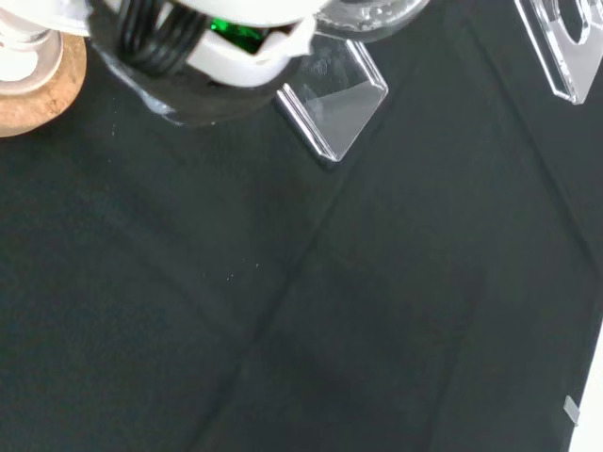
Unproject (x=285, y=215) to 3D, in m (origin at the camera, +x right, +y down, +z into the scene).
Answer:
(-0.013, -0.008, 0.411)

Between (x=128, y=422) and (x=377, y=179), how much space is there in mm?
269

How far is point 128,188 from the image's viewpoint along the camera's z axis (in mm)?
331

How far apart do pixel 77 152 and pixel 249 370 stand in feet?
0.576

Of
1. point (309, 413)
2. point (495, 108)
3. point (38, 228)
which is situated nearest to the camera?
point (38, 228)

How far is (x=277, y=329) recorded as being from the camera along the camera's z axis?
401mm

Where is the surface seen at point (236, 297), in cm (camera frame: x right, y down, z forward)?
(-4.4, 4.6, 37.9)

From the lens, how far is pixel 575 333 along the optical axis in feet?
2.386

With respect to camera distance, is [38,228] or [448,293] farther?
[448,293]

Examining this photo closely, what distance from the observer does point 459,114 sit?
22.41 inches

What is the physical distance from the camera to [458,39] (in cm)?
57.4

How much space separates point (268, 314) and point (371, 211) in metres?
0.134

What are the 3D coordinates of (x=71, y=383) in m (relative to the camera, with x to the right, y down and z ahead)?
(-0.122, 0.082, 0.305)

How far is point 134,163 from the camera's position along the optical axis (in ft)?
1.096

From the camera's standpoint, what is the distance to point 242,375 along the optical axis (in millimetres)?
379

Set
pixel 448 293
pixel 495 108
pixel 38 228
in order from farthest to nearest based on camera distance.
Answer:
pixel 495 108
pixel 448 293
pixel 38 228

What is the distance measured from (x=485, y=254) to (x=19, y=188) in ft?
1.472

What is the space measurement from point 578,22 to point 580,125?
0.488m

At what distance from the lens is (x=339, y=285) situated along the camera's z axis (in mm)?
445

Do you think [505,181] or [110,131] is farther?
[505,181]

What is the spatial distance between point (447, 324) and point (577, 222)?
12.33 inches

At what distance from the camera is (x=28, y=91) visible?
0.885 feet

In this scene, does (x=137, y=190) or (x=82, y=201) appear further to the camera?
(x=137, y=190)
